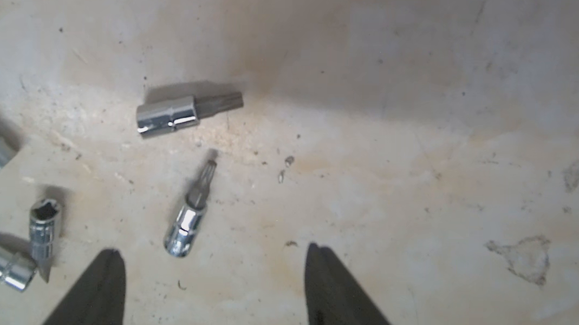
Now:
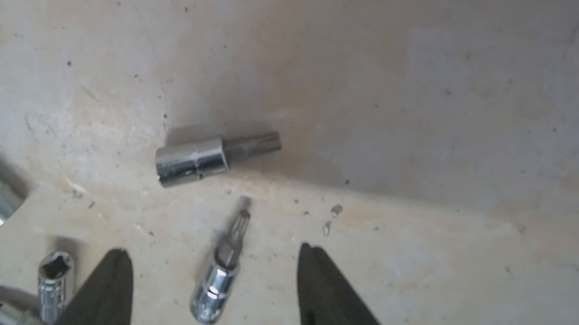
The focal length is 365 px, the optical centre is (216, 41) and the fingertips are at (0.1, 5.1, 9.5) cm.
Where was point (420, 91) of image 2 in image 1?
[358, 59]
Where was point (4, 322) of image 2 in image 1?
out of view
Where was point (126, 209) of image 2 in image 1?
[109, 160]
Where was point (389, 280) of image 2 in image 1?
[332, 220]
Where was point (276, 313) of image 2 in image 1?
[238, 251]
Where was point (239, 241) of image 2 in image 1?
[206, 186]
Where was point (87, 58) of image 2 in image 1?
[77, 25]
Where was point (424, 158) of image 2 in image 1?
[361, 116]
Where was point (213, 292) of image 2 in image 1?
[183, 229]
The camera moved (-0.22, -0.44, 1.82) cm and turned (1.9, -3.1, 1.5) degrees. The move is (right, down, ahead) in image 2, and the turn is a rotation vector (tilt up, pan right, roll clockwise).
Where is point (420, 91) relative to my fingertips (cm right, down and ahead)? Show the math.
Match in image 1: (358, 59)
Lens distortion: small
Without the rotation = (358, 59) rotated by (-1.9, 3.1, -1.5) degrees = (382, 68)
Disparity in x = 382 - 420 = -38 px
Pixels from centre = 382 - 216 = 166 px
Depth = (focal length * move right - pixels from centre * move ahead) / disparity = (365 * (-0.22) - 166 * 1.82) / (-38) = (-80.3 - 302.12) / (-38) = -382.42 / (-38) = 10.1 cm
Right of the camera = (x - centre x) * depth / focal length = (420 - 216) * 10.1 / 365 = 5.6 cm
Down from the camera = (y - centre y) * depth / focal length = (91 - 41) * 10.1 / 365 = 1.4 cm
From the fingertips = (right, down, depth) - fingertips = (5.6, 1.4, 10.1) - (0.1, 5.1, 9.5) = (5.5, -3.7, 0.6) cm
Is that point where the fingertips would close? no
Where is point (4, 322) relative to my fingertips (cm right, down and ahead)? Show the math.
Match in image 1: out of view, so can't triangulate
Estimated depth ~ 13.5 cm
Right of the camera ~ -7.9 cm
Down from the camera ~ 9.7 cm
From the fingertips = (right, down, depth) - fingertips = (-7.9, 9.7, 13.5) - (0.1, 5.1, 9.5) = (-8.0, 4.6, 4.0) cm
Is that point where the fingertips would close? no
